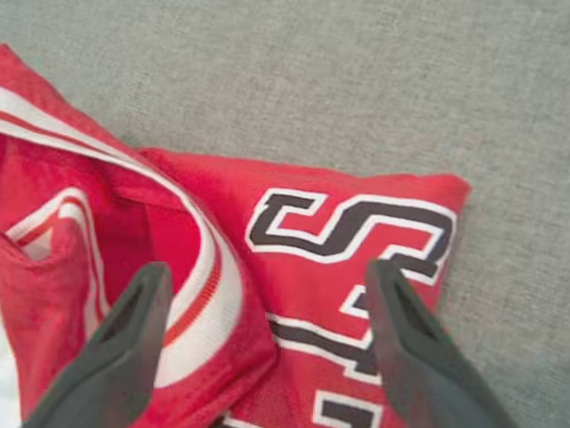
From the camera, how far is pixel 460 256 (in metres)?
0.160

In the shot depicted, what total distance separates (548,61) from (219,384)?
14.7 cm

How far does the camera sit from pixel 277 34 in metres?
0.211

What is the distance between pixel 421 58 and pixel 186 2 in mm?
119

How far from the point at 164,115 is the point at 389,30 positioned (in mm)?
102

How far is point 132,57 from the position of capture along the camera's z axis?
241 millimetres

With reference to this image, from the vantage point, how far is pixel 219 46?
8.72 inches

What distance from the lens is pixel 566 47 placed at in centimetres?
16.6

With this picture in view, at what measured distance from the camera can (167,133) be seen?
0.220 meters

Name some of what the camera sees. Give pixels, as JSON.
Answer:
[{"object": "garment", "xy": [209, 328]}]

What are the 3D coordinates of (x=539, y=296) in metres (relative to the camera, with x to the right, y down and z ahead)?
(0.076, 0.025, 0.149)

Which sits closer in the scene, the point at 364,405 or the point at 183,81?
the point at 364,405

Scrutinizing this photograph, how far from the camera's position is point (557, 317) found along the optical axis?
0.146 m

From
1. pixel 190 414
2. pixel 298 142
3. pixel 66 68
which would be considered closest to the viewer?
pixel 190 414

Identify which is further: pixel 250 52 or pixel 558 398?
pixel 250 52

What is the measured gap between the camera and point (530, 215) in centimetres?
15.6

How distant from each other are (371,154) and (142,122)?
111 mm

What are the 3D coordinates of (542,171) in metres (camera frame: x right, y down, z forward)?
(0.080, -0.013, 0.158)
